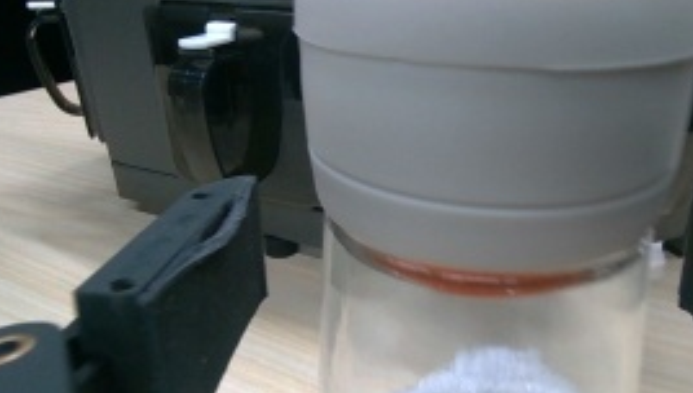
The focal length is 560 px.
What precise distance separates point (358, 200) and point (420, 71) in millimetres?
21

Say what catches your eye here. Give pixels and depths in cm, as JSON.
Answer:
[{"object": "jar", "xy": [497, 179], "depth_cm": 6.5}]

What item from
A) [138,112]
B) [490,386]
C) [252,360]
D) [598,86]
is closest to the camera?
[598,86]

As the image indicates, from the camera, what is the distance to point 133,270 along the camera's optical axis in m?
0.072

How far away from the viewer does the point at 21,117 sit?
488mm

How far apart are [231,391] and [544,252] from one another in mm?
156

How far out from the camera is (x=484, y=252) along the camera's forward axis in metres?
0.070

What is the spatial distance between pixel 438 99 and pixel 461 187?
11 millimetres

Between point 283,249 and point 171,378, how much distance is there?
0.204 meters

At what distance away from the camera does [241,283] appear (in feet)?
0.296

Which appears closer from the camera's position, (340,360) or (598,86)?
(598,86)

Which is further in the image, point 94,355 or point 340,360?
point 340,360

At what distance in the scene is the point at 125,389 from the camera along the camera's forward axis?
71mm

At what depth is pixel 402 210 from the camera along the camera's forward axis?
72 millimetres

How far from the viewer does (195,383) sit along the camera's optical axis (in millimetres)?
78

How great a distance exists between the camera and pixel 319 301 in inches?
9.51

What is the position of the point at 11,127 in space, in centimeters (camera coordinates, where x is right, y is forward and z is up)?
(-25.2, 46.2, 5.3)

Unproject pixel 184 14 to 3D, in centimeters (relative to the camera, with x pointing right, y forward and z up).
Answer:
(-6.6, 24.1, 7.6)
